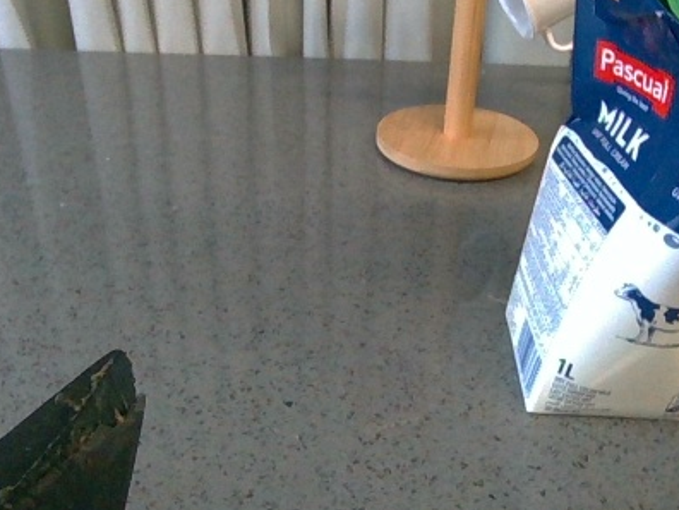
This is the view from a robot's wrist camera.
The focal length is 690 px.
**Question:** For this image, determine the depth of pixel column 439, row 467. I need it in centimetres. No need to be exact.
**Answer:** The depth is 27 centimetres.

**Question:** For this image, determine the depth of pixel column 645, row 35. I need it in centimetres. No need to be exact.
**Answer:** The depth is 22 centimetres.

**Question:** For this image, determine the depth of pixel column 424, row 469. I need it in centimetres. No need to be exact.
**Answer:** The depth is 27 centimetres.

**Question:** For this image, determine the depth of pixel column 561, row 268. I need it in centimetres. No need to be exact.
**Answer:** The depth is 28 centimetres.

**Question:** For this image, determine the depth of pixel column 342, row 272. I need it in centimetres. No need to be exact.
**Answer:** The depth is 39 centimetres.

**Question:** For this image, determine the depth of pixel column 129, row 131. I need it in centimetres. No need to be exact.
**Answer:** The depth is 56 centimetres.

